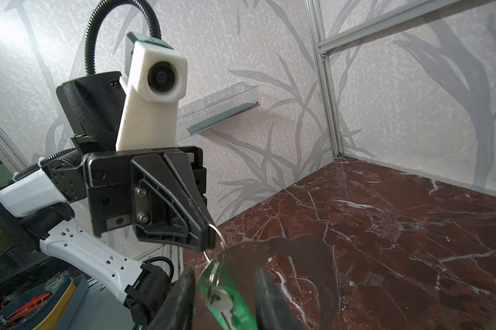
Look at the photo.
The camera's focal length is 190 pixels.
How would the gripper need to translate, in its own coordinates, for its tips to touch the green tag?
The move is 14 mm right, 31 mm down and 2 mm back.
